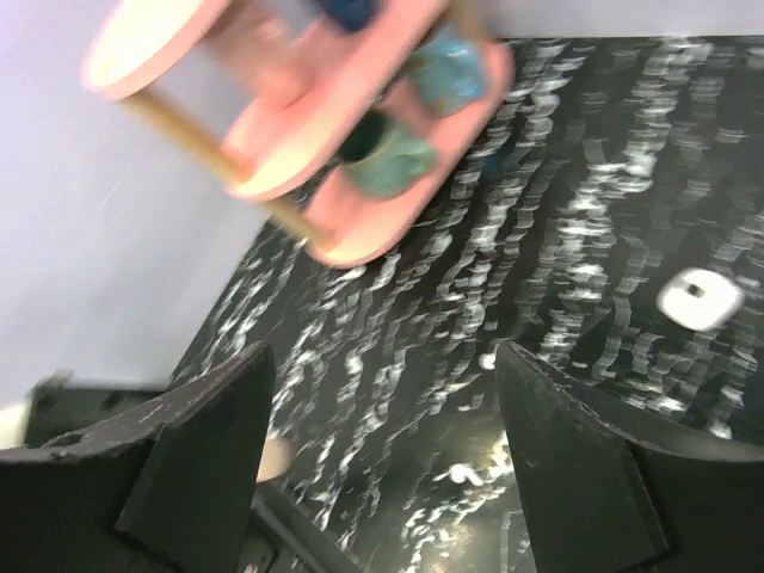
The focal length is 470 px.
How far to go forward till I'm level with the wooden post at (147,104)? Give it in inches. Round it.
Close to 13 inches.

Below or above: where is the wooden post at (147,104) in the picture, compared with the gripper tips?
The wooden post at (147,104) appears above the gripper tips in the picture.

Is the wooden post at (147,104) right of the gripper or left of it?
From what I can see, left.

